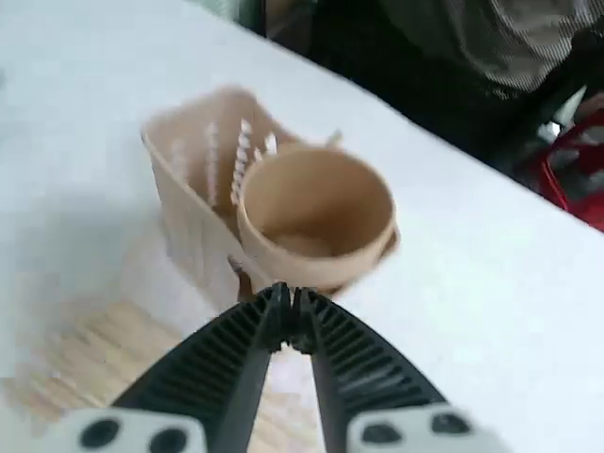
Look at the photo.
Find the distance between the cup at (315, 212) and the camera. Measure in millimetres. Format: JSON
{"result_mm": 296}
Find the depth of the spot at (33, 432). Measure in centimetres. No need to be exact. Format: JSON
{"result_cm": 30}
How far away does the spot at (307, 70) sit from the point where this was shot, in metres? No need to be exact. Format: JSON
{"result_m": 0.53}
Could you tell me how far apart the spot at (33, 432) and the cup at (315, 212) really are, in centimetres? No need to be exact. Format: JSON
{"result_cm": 25}
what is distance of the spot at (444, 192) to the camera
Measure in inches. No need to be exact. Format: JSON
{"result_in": 19}
